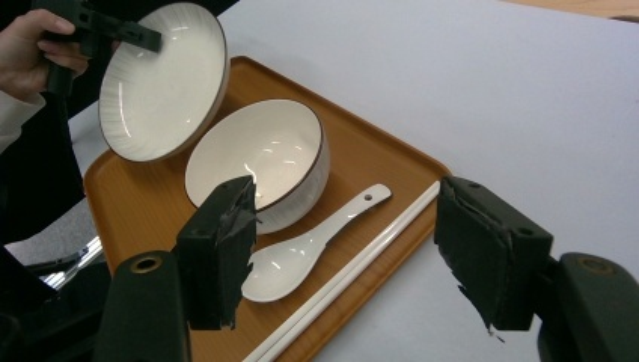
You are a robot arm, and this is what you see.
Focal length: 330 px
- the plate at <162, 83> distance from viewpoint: 14.9 inches
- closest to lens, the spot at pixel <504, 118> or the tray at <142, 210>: the spot at pixel <504, 118>
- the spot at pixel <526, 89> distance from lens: 11.2 inches
